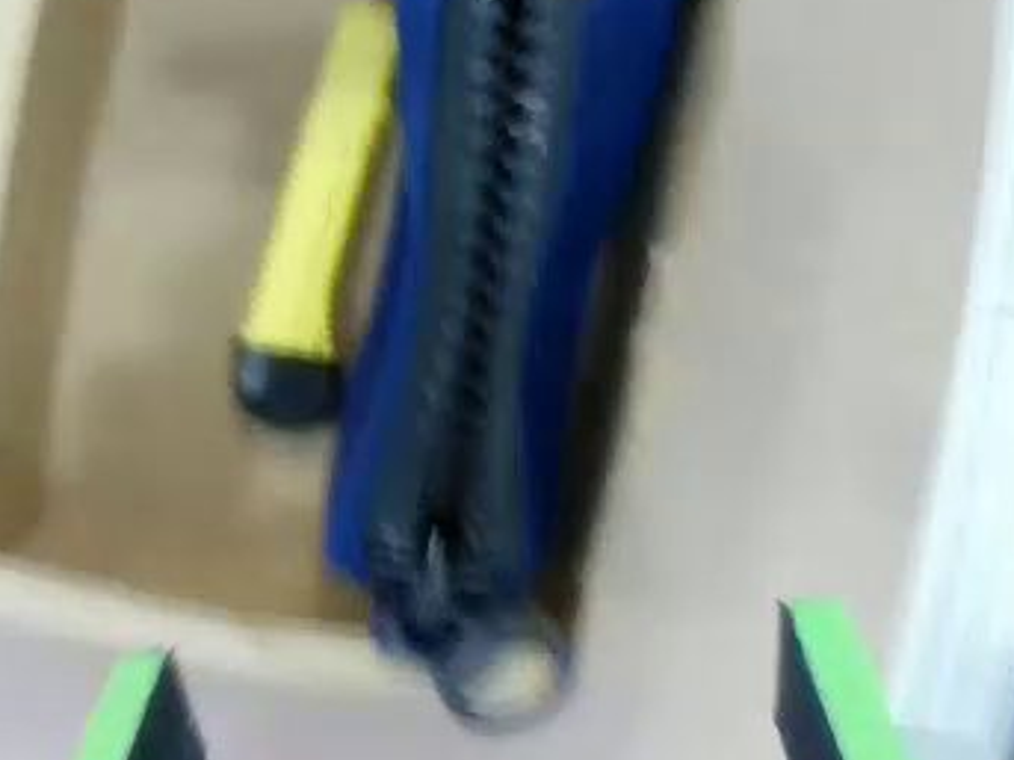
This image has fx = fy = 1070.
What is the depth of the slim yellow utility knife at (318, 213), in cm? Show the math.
True size ~ 14.4 cm
Edges: (276, 424), (362, 1)
Size in the image = sqrt((362 - 276)**2 + (424 - 1)**2) = 432 px
Depth = focal length * true size / size in the image = 1070 * 14.4 / 432 = 35.7 cm
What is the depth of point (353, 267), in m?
0.359
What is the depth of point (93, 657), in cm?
37.0
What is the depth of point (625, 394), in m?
0.301
